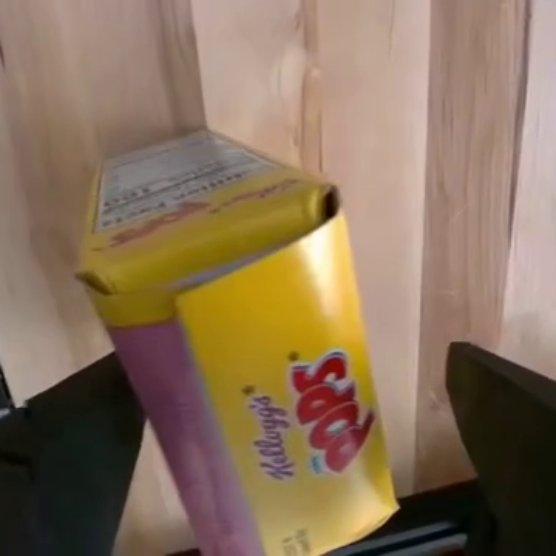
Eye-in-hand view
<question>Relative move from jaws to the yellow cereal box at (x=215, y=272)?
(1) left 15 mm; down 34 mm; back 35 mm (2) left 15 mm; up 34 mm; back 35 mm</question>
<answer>2</answer>
